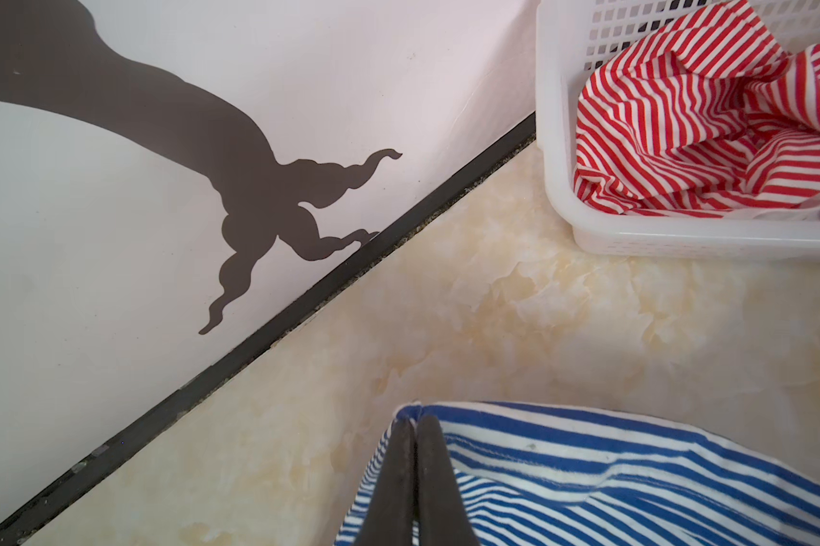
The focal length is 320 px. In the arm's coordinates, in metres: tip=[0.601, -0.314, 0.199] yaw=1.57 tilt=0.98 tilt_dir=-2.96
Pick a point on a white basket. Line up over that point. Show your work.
White basket: pixel (590, 16)
Going straight down, the gripper lands at: (467, 443)
Offset right in the picture ≈ 0.157 m
Offset up in the picture ≈ 0.340 m
Picture right, in the arm's axes = (cos(yaw), sin(yaw)) = (cos(1.57), sin(1.57)) = (0.001, 1.000)
Picture up, in the arm's axes = (-sin(yaw), cos(yaw)) = (-1.000, 0.001)
Move = offset right · picture right + offset up · picture up = 0.157 · (0.001, 1.000) + 0.340 · (-1.000, 0.001) = (-0.340, 0.157) m
Target = tip + move = (0.601, -0.314) + (-0.340, 0.157) = (0.261, -0.157) m
Length of the move = √((-0.340)² + 0.157²) = 0.374 m
Lined up before moving (within 0.02 m)? 0.374 ≥ 0.02, so no
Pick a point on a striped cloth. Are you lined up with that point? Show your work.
Striped cloth: pixel (721, 125)
Going straight down, the gripper lands at: (467, 443)
Offset right in the picture ≈ 0.244 m
Offset up in the picture ≈ 0.227 m
Picture right, in the arm's axes = (cos(yaw), sin(yaw)) = (cos(1.57), sin(1.57)) = (0.001, 1.000)
Picture up, in the arm's axes = (-sin(yaw), cos(yaw)) = (-1.000, 0.001)
Move = offset right · picture right + offset up · picture up = 0.244 · (0.001, 1.000) + 0.227 · (-1.000, 0.001) = (-0.227, 0.244) m
Target = tip + move = (0.601, -0.314) + (-0.227, 0.244) = (0.374, -0.070) m
Length of the move = √((-0.227)² + 0.244²) = 0.333 m
Lined up (within 0.02 m)? 0.333 ≥ 0.02, so no
